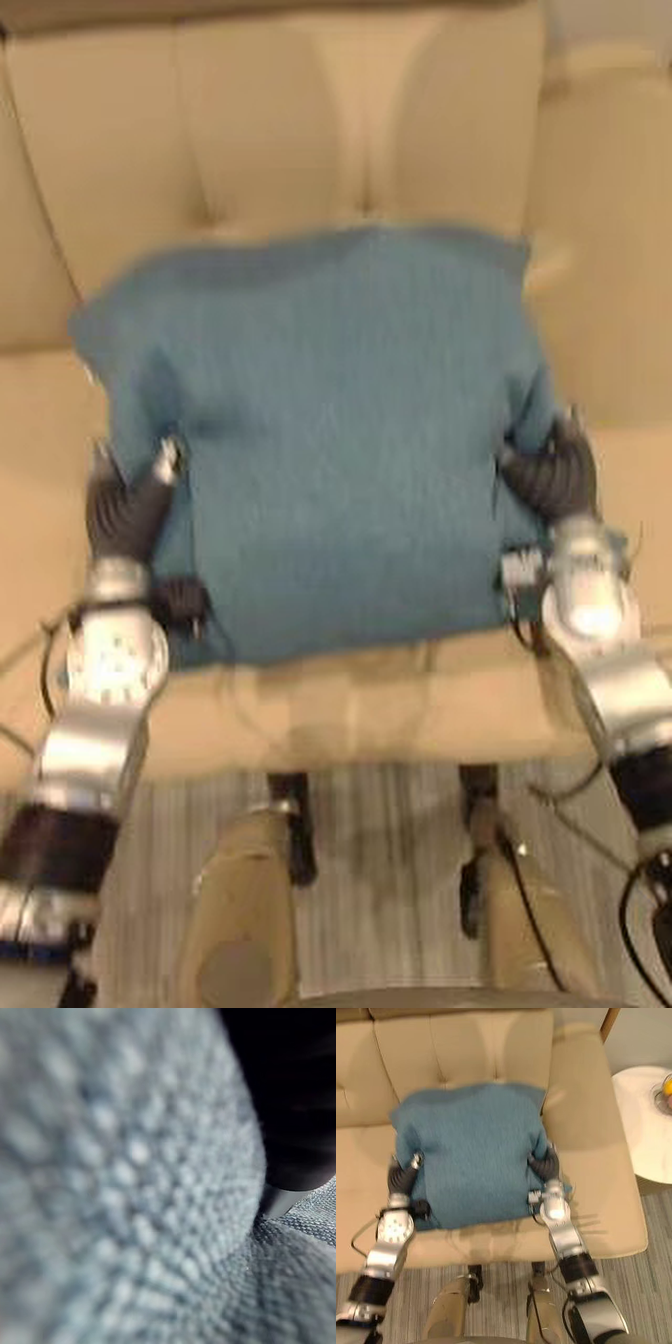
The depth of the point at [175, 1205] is 6.1 cm.
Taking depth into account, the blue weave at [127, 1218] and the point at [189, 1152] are 2.6 cm apart.
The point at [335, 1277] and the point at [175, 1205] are 6.3 cm apart.
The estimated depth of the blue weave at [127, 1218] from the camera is 5.3 cm.
